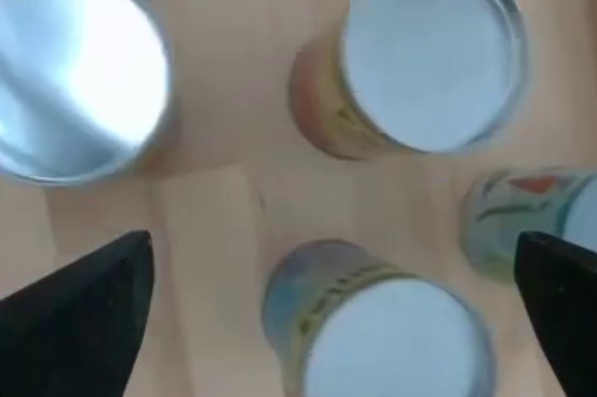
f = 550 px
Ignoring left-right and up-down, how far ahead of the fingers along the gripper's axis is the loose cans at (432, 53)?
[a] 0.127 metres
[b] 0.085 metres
b
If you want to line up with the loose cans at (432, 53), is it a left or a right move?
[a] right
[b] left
a
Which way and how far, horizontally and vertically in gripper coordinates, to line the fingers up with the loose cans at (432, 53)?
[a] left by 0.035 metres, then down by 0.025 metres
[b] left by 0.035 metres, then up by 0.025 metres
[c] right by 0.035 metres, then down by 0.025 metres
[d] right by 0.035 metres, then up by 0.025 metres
d
